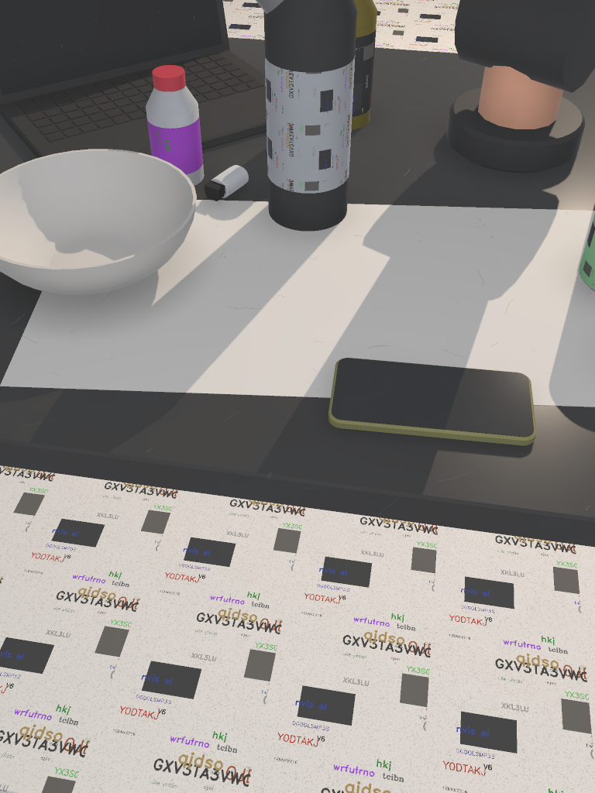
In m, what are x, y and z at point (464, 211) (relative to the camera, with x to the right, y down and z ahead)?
(0.162, -0.180, 0.801)

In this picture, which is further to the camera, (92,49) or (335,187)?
(92,49)

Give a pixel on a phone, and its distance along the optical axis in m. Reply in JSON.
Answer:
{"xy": [432, 401], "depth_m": 0.599}

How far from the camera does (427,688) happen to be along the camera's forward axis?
126.6cm

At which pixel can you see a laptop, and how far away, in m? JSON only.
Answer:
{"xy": [108, 66], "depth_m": 0.983}

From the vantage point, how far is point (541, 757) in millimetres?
1190

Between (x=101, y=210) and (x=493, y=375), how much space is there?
39.6 cm

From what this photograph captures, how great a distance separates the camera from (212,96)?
0.953 m

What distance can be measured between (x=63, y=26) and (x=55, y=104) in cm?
8.8

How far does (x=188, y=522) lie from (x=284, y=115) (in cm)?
93.4

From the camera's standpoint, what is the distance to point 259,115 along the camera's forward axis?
3.022 ft

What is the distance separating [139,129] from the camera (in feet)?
2.936

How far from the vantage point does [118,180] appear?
2.527 feet

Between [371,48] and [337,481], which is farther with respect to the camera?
[371,48]

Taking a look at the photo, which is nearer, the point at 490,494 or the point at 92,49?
the point at 490,494

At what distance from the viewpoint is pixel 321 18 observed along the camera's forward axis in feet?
2.111

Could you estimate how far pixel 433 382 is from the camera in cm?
61.3

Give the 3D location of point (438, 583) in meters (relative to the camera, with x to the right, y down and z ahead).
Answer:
(0.239, 0.317, 1.400)

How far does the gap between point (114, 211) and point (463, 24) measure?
38.4 cm
